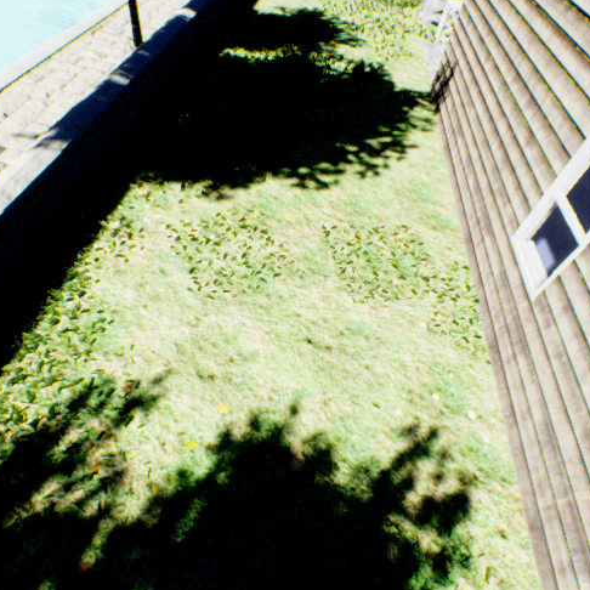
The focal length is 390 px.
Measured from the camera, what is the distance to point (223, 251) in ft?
17.6

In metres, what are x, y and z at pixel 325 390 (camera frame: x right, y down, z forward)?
(0.35, 1.06, 4.24)

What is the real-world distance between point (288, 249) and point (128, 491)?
11.3ft

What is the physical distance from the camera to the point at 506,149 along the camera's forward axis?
5454 millimetres

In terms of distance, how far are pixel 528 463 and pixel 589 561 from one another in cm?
97

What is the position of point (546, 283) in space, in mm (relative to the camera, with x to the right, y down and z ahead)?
(2676, -117, 3993)

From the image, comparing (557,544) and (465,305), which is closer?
(557,544)

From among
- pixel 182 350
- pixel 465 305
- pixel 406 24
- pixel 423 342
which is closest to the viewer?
pixel 182 350

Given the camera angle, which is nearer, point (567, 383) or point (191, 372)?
point (567, 383)

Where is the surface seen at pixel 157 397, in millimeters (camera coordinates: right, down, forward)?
(-1375, 1037, 3948)

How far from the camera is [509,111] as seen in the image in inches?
221

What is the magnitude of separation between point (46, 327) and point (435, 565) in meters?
4.43

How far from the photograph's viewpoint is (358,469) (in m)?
3.75

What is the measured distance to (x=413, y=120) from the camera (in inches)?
350

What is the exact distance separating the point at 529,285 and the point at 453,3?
12318 mm

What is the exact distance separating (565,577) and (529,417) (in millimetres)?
1366

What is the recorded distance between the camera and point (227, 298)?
488cm

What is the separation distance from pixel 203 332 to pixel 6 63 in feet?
39.7

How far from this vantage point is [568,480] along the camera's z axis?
3210 mm

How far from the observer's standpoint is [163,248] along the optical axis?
207 inches

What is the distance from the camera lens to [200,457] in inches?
143

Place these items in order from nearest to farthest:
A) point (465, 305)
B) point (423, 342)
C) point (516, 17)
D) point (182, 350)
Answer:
point (182, 350), point (423, 342), point (465, 305), point (516, 17)

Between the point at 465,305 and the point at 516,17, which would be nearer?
the point at 465,305
